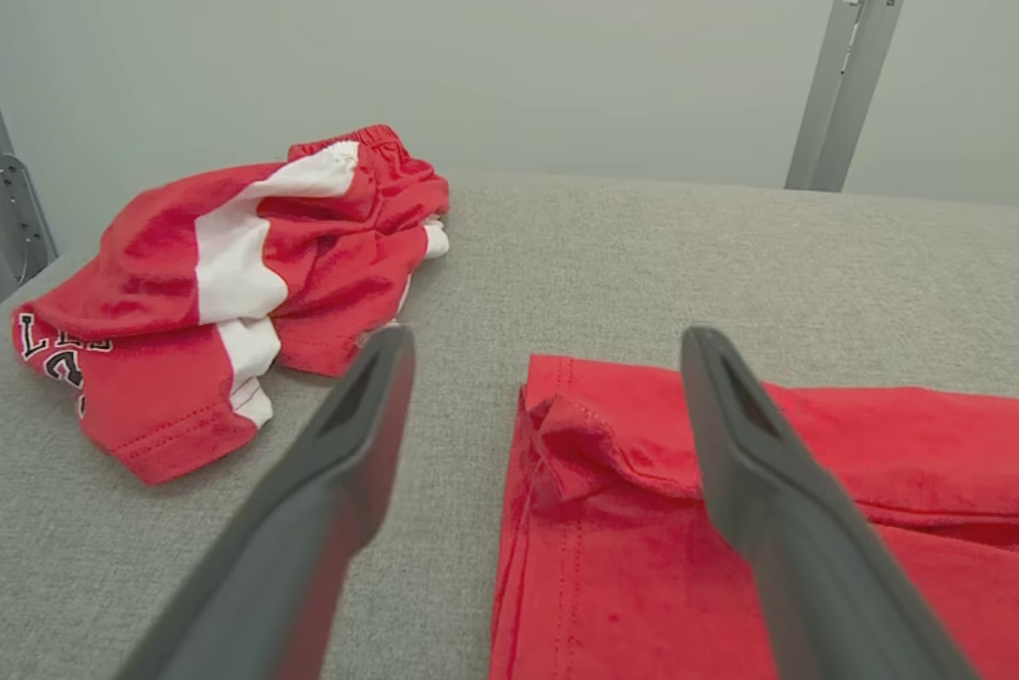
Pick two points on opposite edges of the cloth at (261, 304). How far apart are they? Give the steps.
Real size ≈ 10.6 cm
Opposite edges: (162, 187), (320, 373)
Apparent size = √((320 − 162)² + (373 − 187)²) = 244 px
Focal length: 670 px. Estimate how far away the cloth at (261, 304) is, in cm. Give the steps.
Distance from the camera = focal length × real size / apparent size = 670 × 10.6 / 244 = 29.1 cm
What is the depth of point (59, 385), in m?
0.29
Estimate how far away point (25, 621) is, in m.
0.21
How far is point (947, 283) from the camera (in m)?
0.38
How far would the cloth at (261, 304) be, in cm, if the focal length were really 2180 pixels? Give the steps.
Distance from the camera = focal length × real size / apparent size = 2180 × 10.6 / 244 = 94.7 cm
